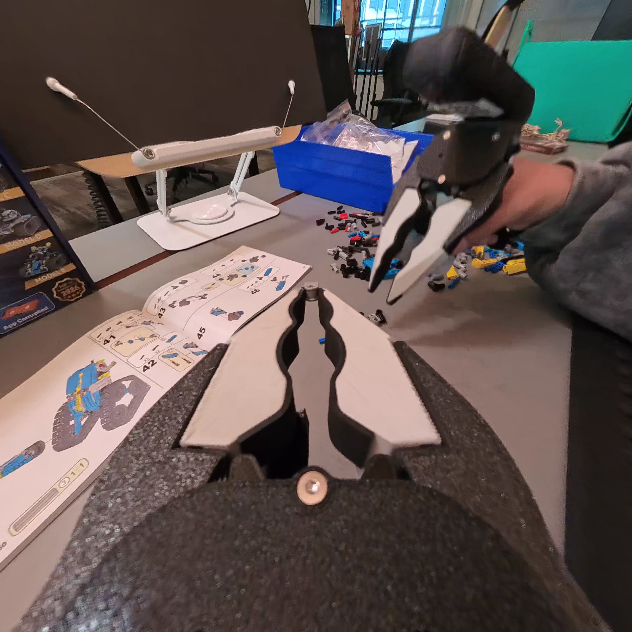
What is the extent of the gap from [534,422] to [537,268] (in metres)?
0.164

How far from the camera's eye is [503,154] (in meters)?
0.197

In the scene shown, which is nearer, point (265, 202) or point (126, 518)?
point (126, 518)

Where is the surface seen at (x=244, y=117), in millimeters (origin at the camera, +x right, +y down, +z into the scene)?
(-103, -285, 382)

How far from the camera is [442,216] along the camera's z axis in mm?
224

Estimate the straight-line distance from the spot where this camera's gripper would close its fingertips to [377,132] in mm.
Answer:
584

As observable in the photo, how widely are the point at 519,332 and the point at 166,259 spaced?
0.471 meters

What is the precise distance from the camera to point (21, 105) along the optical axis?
0.834 feet

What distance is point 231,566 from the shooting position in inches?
1.65

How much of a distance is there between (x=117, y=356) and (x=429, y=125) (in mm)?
1144

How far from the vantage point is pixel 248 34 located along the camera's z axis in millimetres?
365

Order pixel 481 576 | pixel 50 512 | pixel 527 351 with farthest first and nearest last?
pixel 527 351, pixel 50 512, pixel 481 576

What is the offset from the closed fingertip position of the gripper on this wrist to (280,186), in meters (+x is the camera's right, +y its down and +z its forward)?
(-0.083, -0.290, 0.473)

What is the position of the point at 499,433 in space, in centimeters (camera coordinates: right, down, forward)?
(14.7, 9.4, 21.2)

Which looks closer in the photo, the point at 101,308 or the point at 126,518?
the point at 126,518

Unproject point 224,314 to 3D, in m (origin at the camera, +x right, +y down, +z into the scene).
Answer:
(-0.101, -0.002, 0.291)

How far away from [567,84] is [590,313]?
3.898ft

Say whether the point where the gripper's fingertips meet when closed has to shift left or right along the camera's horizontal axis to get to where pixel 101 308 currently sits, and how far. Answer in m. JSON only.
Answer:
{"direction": "left", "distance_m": 0.258}

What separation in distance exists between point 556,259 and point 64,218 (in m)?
2.867

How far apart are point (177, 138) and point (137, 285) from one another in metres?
0.195

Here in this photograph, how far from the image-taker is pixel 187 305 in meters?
0.300

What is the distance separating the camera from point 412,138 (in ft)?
1.895

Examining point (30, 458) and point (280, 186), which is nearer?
point (30, 458)

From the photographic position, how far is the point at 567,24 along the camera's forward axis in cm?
430.6

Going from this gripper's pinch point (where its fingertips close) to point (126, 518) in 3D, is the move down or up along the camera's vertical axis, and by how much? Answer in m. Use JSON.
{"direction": "down", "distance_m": 0.053}

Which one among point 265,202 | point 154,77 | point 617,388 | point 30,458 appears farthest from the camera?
point 265,202

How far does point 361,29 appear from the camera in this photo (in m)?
3.197
